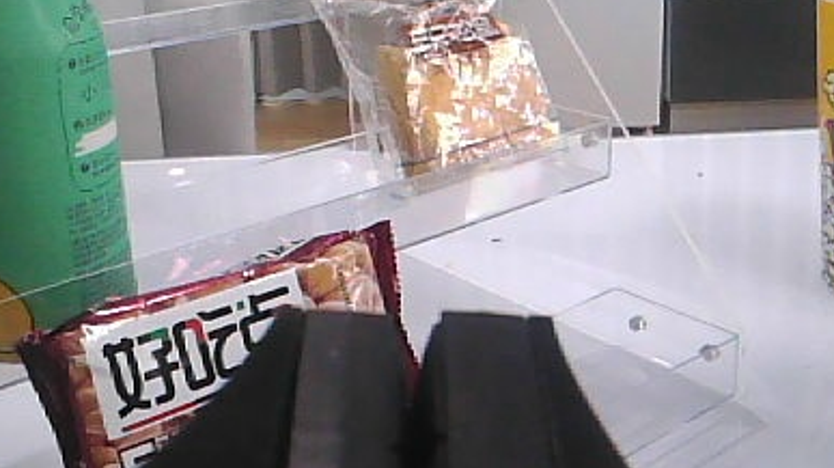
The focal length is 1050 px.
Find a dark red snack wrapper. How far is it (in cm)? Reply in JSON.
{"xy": [128, 369], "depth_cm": 34.0}
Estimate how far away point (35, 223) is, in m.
0.359
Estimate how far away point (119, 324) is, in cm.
34.3
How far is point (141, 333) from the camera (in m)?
0.345
